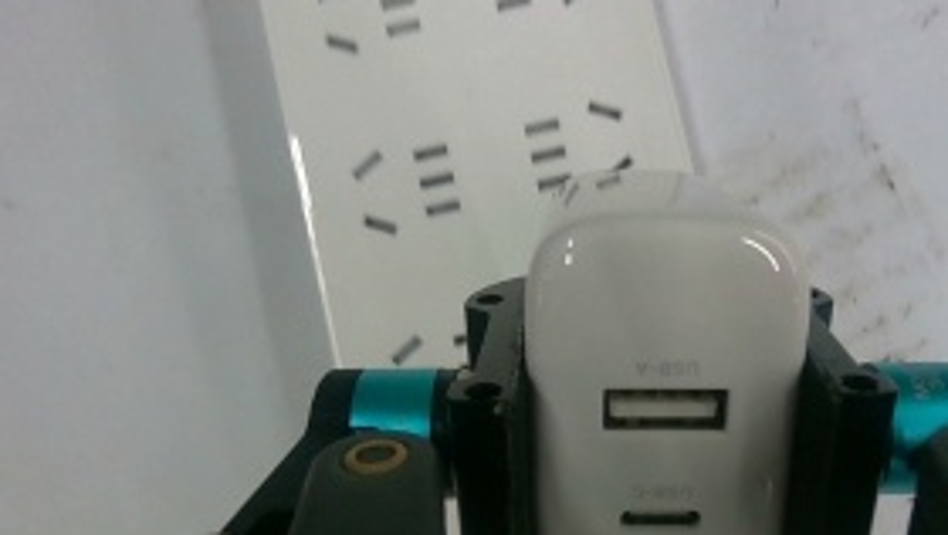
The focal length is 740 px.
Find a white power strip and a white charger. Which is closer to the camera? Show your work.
White power strip: pixel (475, 82), depth ≈ 16.2 cm
White charger: pixel (668, 292), depth ≈ 8.5 cm
Comparison: 8.5 < 16.2
Closer: white charger
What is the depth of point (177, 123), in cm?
19.3
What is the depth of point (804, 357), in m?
0.091
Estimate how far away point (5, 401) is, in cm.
19.1
